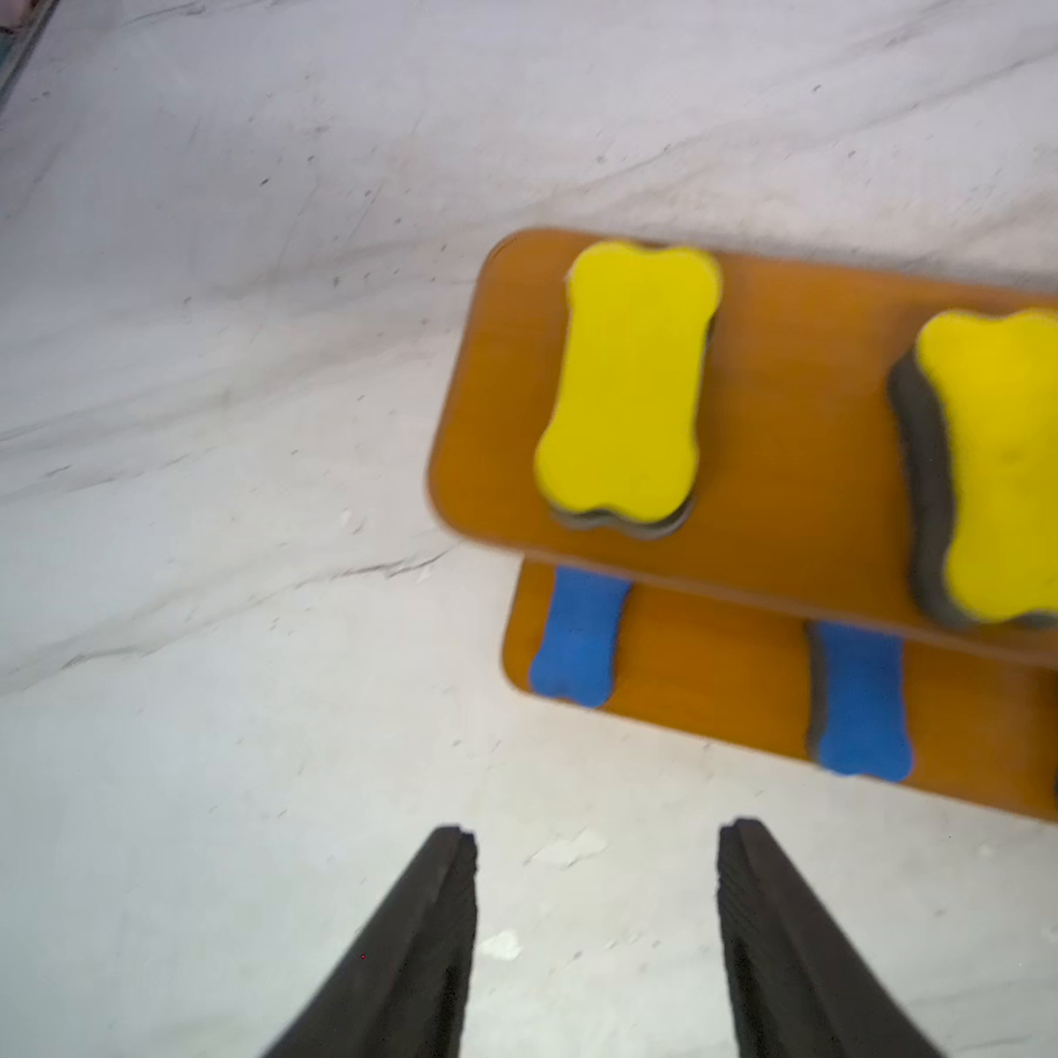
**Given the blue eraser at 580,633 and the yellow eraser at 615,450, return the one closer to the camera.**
The yellow eraser

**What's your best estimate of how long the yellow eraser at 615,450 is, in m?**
0.069 metres

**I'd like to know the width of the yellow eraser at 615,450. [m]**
0.036 metres

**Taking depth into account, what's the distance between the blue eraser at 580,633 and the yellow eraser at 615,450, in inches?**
5.4 inches

